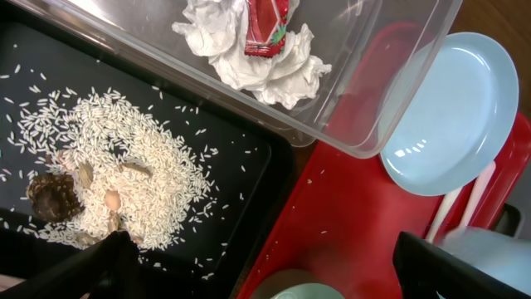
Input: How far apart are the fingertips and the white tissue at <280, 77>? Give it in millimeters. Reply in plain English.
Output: Straight-line range from the fingertips to the white tissue at <280, 77>: 171 millimeters.
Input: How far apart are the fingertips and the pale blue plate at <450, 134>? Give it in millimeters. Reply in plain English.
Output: Straight-line range from the fingertips to the pale blue plate at <450, 134>: 334 millimeters.
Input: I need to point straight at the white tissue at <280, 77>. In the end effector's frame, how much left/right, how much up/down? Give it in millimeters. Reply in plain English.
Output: To center the white tissue at <280, 77> on the tool axis, the gripper moves 13 millimeters right and 26 millimeters up.
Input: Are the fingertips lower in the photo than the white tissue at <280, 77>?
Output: Yes.
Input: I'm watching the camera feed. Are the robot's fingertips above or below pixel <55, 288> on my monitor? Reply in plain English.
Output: In the image, the robot's fingertips are above pixel <55, 288>.
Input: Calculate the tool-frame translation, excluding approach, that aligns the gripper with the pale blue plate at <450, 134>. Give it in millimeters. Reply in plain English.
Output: To center the pale blue plate at <450, 134> on the tool axis, the gripper moves 229 millimeters right and 55 millimeters down.
